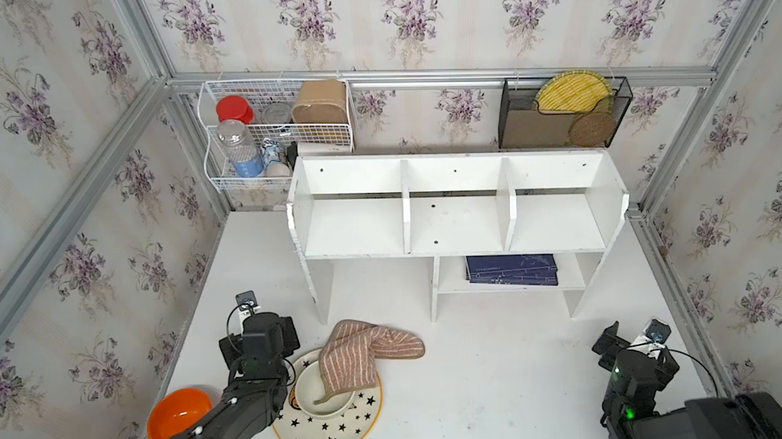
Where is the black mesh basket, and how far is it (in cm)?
(524, 126), 97.4 cm
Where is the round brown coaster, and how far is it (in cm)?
(593, 128), 98.9 cm
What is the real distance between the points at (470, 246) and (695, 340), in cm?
59.6
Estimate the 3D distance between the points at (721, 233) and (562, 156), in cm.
48.4
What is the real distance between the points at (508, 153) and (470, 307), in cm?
38.1
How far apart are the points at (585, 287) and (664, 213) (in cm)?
47.6
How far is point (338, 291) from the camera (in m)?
1.060
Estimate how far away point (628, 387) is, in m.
0.700
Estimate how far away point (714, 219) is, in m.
1.036
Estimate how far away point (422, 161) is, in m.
0.823
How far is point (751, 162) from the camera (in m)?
0.925
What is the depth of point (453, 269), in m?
0.939
